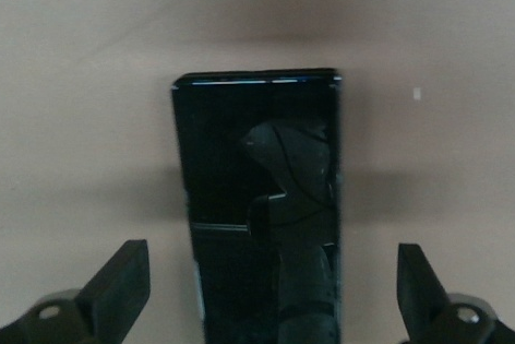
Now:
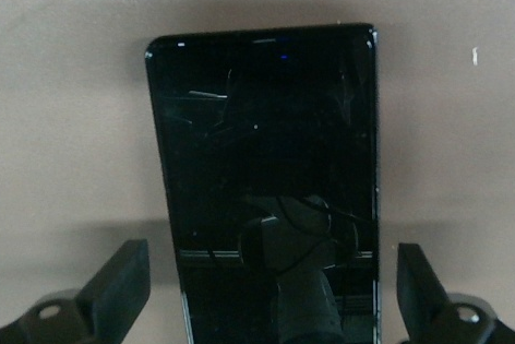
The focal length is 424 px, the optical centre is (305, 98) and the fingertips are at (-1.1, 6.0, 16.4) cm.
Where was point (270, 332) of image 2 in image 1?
[271, 297]
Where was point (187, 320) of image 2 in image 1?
[198, 282]
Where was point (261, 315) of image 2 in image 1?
[264, 281]
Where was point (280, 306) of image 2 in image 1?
[281, 275]
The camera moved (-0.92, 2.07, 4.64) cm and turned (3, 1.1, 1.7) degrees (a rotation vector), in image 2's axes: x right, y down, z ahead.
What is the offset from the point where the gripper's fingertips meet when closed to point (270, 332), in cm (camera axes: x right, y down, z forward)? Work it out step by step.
In image 1: (271, 297)
Lens distortion: small
With the camera's turn undone = (271, 297) rotated by (-3, -1.1, -1.7) degrees = (268, 326)
Disparity in y = 326 − 332 = -6 px, too small to triangulate
Depth ≈ 14.7 cm
Right of the camera = (x − centre x) × depth ÷ focal length = (270 − 305) × 14.7 ÷ 424 = -1.2 cm
Down from the camera = (y − centre y) × depth ÷ focal length = (332 − 98) × 14.7 ÷ 424 = 8.1 cm
Offset = (right, down, depth) − fingertips = (-1.2, 8.1, 14.7) − (-1.1, 6.0, 16.4) = (-0.1, 2.1, -1.7) cm
Would the fingertips close on that exact spot? no
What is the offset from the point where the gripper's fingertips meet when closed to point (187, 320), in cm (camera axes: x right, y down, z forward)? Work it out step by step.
In image 1: (198, 282)
Lens distortion: small
With the camera's turn undone = (198, 282) rotated by (-3, -1.1, -1.7) degrees = (193, 313)
Disparity in y = 313 − 320 = -7 px, too small to triangulate
Depth ≈ 14.8 cm
Right of the camera = (x − centre x) × depth ÷ focal length = (187 − 305) × 14.8 ÷ 424 = -4.1 cm
Down from the camera = (y − centre y) × depth ÷ focal length = (320 − 98) × 14.8 ÷ 424 = 7.7 cm
Offset = (right, down, depth) − fingertips = (-4.1, 7.7, 14.8) − (-1.1, 6.0, 16.4) = (-3.0, 1.7, -1.6) cm
Would the fingertips close on that exact spot? maybe
